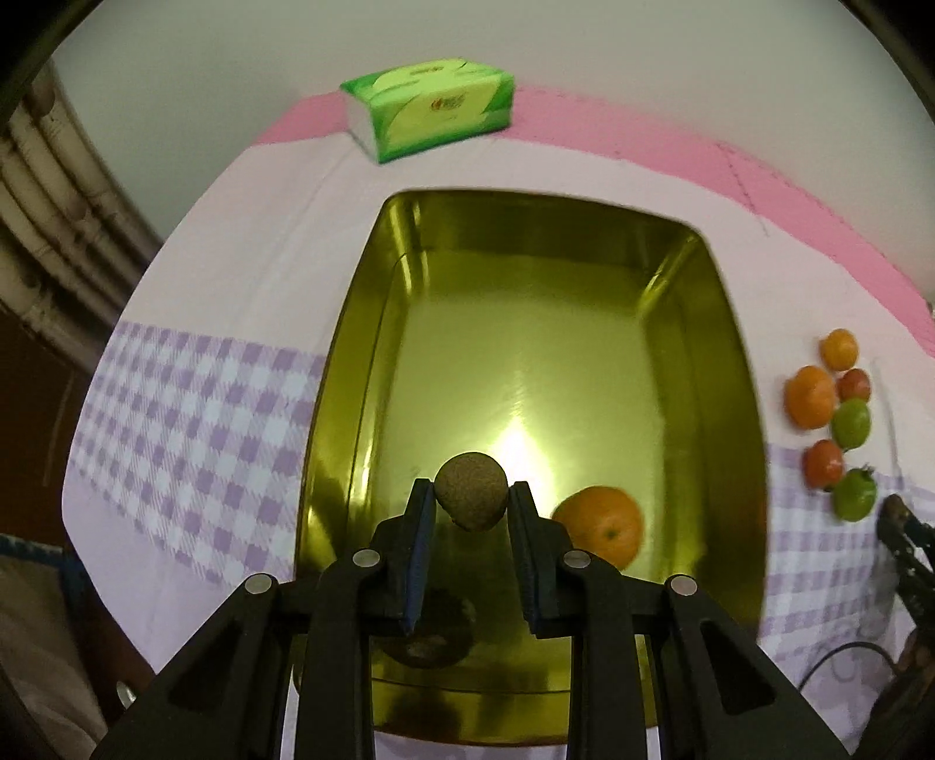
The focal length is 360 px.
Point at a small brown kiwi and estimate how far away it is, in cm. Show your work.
Location: (472, 486)
Edge pixels: (448, 459), (498, 520)
Size in the image = √((498 − 448)² + (520 − 459)²) = 79 px
Actual size ≈ 2.6 cm
Depth = focal length × actual size / size in the image = 360 × 2.6 / 79 = 11.8 cm
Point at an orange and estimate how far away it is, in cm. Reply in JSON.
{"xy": [602, 521], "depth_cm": 12.2}
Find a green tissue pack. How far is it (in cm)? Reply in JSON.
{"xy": [407, 109], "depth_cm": 21.1}
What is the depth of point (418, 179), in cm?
23.9
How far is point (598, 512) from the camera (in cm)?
12.5
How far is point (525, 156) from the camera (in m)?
0.251
